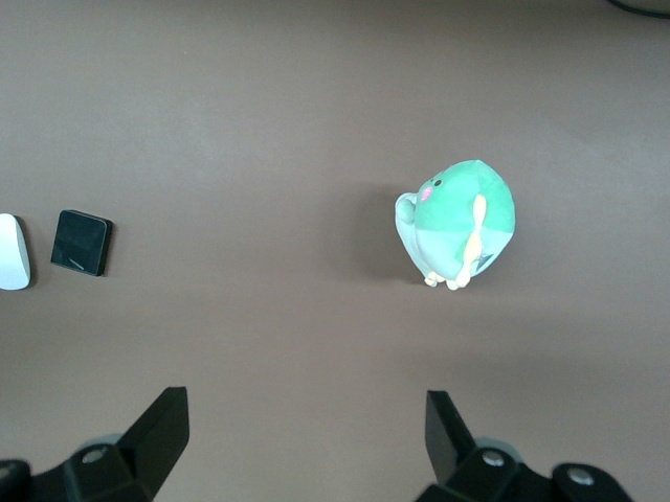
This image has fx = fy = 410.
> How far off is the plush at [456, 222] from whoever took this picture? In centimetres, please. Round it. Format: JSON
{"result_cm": 40}
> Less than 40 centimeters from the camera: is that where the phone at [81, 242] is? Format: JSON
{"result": false}
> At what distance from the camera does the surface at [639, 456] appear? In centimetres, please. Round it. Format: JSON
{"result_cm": 60}
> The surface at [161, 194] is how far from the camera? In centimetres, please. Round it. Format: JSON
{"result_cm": 59}
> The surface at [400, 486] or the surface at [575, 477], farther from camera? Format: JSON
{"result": "surface at [400, 486]"}
